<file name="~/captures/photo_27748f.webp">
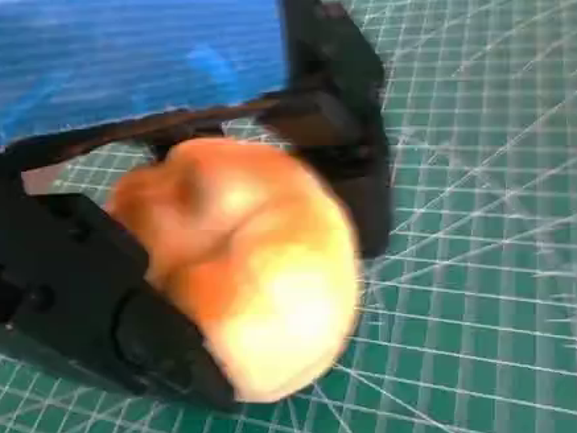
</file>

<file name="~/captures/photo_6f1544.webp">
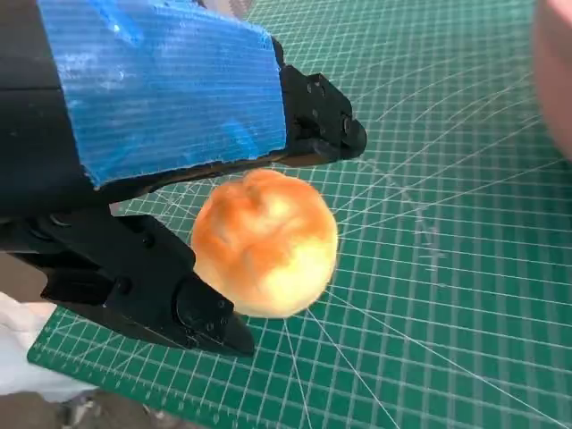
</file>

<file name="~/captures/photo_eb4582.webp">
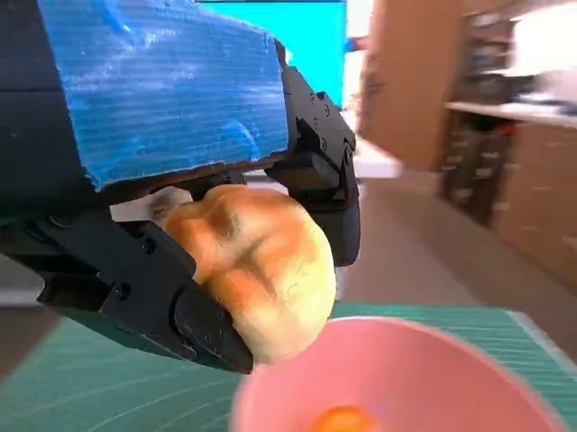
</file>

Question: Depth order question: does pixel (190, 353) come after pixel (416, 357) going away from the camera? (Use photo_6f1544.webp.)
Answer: Yep

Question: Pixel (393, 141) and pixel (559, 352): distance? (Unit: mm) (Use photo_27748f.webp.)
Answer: Best guess: 92 mm.

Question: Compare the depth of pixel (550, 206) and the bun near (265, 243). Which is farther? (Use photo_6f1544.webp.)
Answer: Pixel (550, 206).

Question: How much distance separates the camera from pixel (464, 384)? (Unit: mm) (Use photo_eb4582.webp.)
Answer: Roughly 265 mm from the viewpoint.

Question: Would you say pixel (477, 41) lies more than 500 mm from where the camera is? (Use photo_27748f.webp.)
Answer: Nope

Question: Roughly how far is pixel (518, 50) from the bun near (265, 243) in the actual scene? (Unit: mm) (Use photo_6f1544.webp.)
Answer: 239 mm or so.

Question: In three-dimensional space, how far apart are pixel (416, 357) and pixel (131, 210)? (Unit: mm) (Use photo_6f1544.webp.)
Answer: It comes to 202 mm.

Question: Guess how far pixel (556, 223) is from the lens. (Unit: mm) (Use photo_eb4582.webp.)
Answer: It's about 2030 mm away.

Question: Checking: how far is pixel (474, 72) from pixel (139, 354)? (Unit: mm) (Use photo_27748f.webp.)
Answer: I get 175 mm.

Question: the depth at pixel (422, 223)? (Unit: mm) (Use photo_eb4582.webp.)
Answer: About 2784 mm.

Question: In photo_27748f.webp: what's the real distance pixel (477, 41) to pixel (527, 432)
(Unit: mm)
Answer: It comes to 157 mm.

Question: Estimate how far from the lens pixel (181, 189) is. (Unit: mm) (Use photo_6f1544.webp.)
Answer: It's 247 mm away.

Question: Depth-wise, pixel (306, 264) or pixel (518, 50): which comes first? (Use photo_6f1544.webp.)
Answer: The closer one is pixel (306, 264).

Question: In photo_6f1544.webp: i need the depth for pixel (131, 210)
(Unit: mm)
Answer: Looks like 246 mm.

